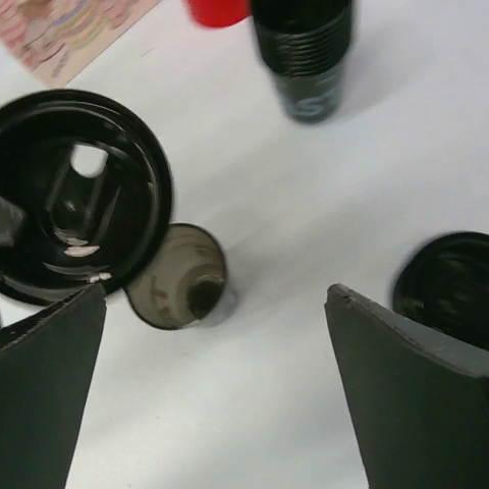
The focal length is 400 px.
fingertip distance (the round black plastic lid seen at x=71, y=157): 0.091 m
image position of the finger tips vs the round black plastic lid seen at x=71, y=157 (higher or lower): lower
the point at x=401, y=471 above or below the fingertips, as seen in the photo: below
